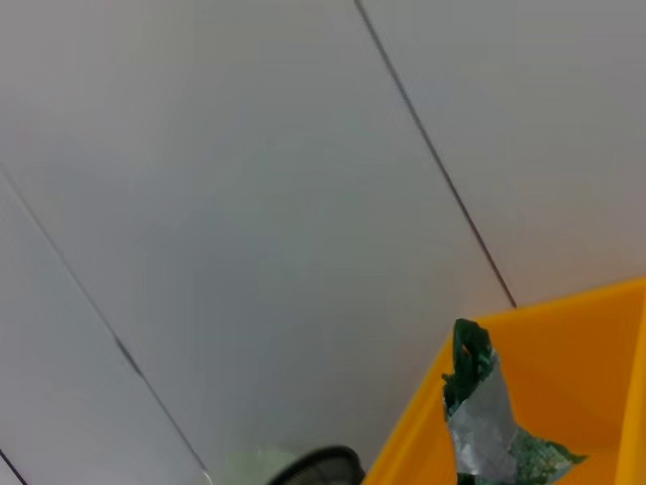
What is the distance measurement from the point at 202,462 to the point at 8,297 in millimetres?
284

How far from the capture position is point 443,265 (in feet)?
1.394

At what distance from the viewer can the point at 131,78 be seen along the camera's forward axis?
0.472 m

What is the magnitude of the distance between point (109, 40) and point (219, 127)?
10.9cm

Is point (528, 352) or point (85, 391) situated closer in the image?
point (528, 352)

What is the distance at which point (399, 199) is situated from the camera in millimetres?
417

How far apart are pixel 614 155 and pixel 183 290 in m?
0.366

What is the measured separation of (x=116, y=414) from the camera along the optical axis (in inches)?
27.42

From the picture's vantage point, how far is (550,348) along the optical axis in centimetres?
40.0

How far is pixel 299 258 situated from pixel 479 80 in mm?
190

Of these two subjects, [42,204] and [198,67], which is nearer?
[198,67]

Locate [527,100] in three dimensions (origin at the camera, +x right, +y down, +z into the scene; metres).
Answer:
(0.116, -0.085, 0.363)

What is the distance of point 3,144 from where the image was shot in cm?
57.5

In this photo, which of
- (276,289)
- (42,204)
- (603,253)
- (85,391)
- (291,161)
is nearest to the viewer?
(603,253)

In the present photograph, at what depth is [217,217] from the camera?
49.4 cm

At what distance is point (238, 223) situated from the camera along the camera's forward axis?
48.7 cm

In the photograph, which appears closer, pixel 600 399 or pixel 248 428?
pixel 600 399

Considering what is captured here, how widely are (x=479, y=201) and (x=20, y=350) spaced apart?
1.933ft

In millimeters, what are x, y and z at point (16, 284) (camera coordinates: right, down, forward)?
(-340, 44, 671)

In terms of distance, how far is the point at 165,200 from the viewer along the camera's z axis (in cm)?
51.2

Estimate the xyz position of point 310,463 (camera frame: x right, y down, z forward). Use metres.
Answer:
(-0.014, 0.152, 0.426)

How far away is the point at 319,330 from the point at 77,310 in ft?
0.953

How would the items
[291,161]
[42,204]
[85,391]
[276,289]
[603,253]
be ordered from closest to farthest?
[603,253] → [291,161] → [276,289] → [42,204] → [85,391]
